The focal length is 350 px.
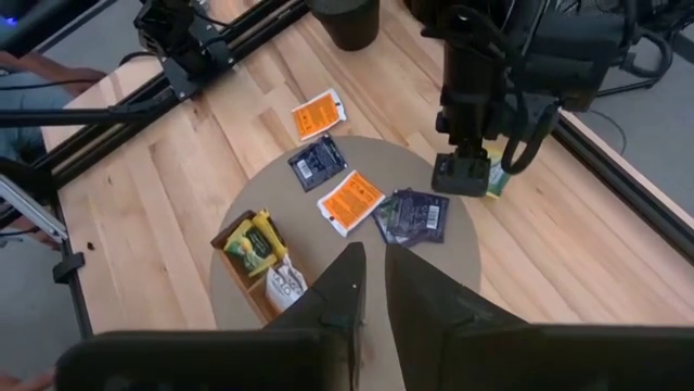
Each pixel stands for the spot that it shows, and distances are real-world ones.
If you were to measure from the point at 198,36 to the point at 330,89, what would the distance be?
0.269 m

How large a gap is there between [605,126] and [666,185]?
265 millimetres

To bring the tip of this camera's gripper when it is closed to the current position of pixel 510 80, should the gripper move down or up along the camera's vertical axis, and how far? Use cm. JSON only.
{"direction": "up", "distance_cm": 11.6}

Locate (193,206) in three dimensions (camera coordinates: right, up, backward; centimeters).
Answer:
(-24.5, -1.5, -57.1)

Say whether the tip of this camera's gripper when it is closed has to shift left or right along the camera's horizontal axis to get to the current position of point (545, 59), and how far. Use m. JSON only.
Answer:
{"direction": "right", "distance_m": 0.145}

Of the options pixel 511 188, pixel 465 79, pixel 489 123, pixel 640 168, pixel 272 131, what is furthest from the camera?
pixel 640 168

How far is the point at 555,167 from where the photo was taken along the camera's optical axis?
1.486ft

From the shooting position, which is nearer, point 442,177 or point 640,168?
point 442,177

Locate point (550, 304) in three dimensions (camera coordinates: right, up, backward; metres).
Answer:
(0.241, -0.124, -0.405)

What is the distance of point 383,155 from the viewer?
51.7 centimetres

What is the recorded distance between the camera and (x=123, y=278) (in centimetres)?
56.0

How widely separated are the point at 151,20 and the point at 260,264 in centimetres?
39.0

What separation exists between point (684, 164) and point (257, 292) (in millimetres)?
1430

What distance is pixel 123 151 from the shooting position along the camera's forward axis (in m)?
0.650

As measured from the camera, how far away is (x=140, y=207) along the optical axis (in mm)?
597

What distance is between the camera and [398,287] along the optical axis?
0.090 metres

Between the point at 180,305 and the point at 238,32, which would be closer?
the point at 180,305

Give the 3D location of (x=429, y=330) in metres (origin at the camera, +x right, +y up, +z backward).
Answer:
(0.017, -0.026, -0.069)

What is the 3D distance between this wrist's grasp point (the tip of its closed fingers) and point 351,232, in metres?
0.382

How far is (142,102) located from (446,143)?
538 millimetres

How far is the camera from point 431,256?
0.454 metres

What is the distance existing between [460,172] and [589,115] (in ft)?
4.011

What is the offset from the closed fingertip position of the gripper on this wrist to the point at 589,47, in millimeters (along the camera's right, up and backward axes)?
(167, 127, -141)

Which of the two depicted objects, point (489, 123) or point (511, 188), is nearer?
point (489, 123)

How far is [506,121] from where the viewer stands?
13.21 inches

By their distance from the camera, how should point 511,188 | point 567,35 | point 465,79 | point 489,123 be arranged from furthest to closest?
1. point 511,188
2. point 489,123
3. point 465,79
4. point 567,35

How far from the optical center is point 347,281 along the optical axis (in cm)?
7.6
